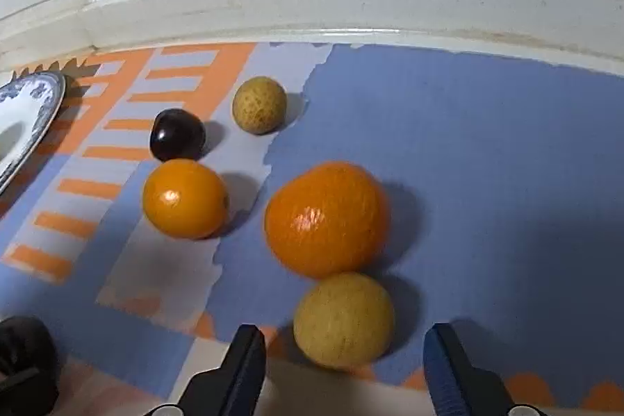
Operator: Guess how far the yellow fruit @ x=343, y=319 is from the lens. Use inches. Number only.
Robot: 4.4
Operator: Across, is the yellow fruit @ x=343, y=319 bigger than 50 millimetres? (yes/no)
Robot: no
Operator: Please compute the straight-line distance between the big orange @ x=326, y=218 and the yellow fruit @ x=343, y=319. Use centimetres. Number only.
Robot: 3.0
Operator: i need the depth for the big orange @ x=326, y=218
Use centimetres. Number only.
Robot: 12.3
